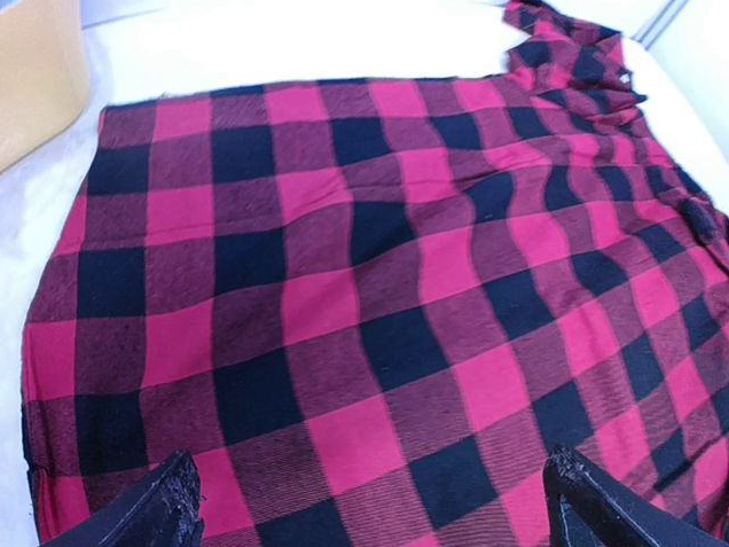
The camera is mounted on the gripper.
In this image, the depth of point <373, 249> is roughly 23.4 cm.
Point <440, 72> and point <699, 236> sit about 27.6 cm from each other.
Looking through the camera, point <699, 236> is about 27.2 cm away.
Point <578, 368> is at a depth of 23.1 cm.
